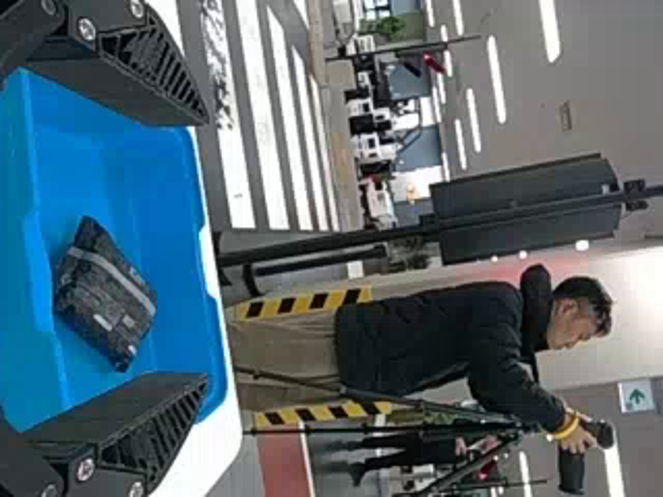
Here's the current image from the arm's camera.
The spot at (x=639, y=456) appears at a camera distance of 11 feet.
The 3D distance between the spot at (x=541, y=102) and the spot at (x=81, y=191) comes to 16 feet.
The spot at (x=541, y=102) has a depth from the camera of 14 feet.
The picture puts the spot at (x=274, y=90) at a depth of 14 feet.
Between the spot at (x=448, y=353) and the spot at (x=589, y=365), the greater distance from the camera belongs to the spot at (x=589, y=365).
Between the spot at (x=651, y=81) and the spot at (x=81, y=191), the one that lies farther from the camera is the spot at (x=651, y=81).
